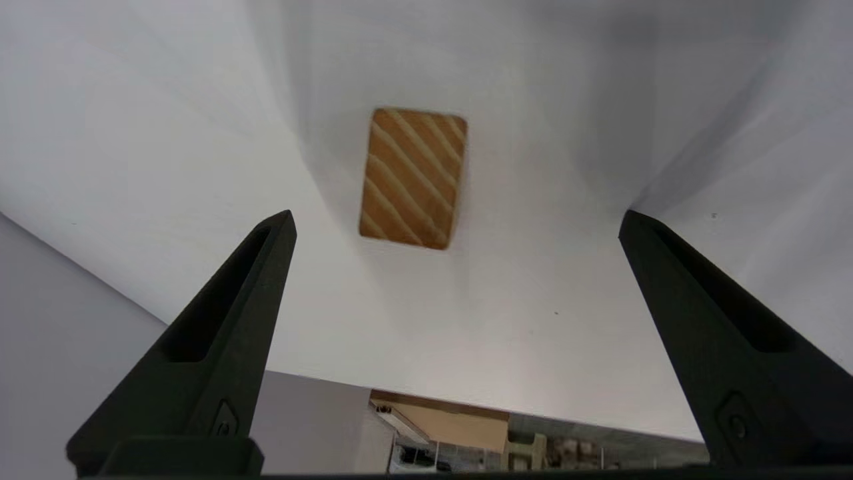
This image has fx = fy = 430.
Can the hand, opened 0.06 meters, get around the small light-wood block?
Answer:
yes
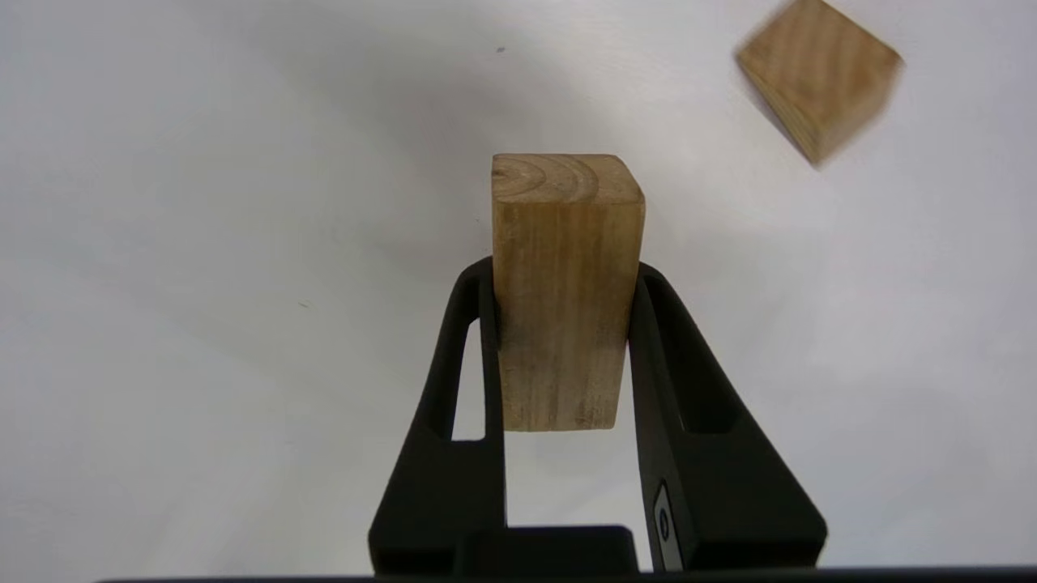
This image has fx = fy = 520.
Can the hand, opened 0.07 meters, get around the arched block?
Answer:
yes
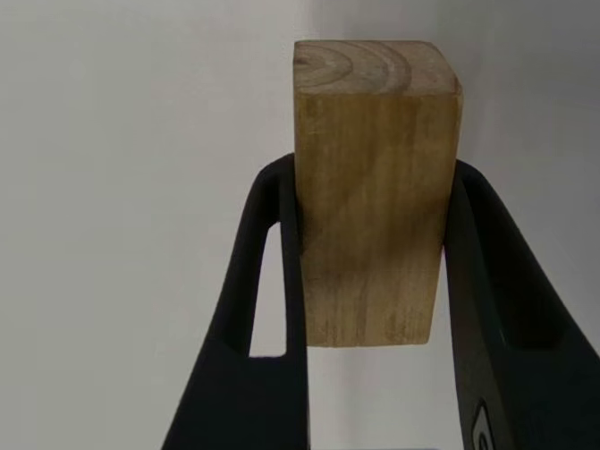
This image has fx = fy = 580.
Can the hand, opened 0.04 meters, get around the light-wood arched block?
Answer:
yes
